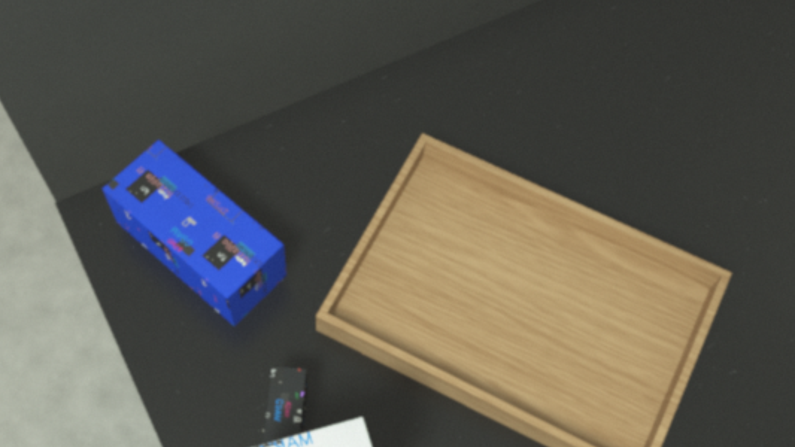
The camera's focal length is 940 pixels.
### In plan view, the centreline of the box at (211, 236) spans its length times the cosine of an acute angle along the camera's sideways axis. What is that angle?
approx. 41°

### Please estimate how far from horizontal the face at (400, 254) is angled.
approx. 0°

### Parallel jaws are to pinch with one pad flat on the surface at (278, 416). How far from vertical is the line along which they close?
approx. 0°

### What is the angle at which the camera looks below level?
approx. 62°

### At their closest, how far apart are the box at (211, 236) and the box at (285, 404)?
approx. 8 cm

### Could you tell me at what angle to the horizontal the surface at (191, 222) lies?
approx. 0°

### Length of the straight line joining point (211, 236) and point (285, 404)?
approx. 20 cm

